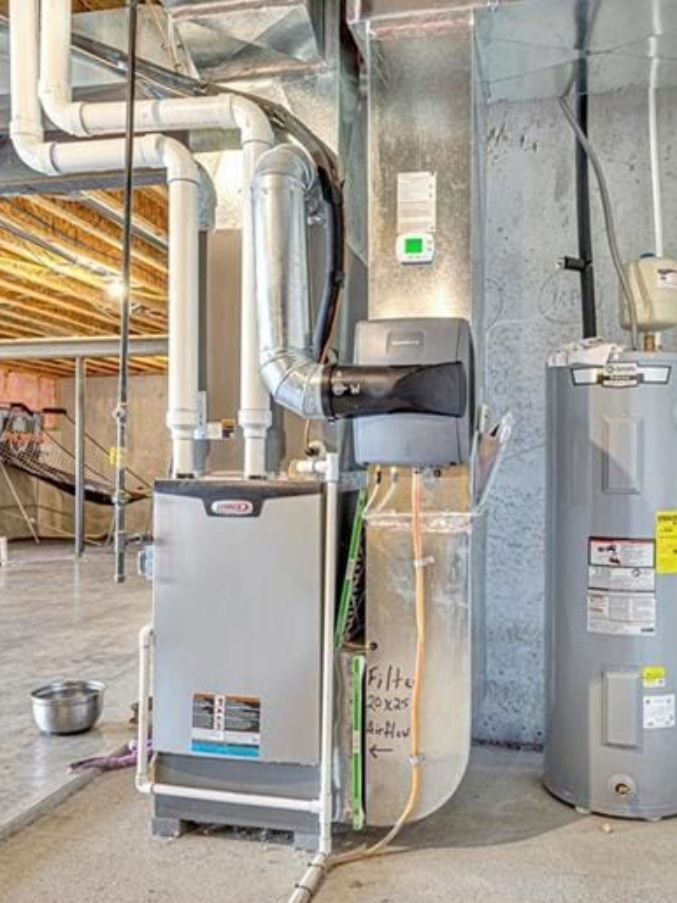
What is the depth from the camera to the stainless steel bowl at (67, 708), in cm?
317.0
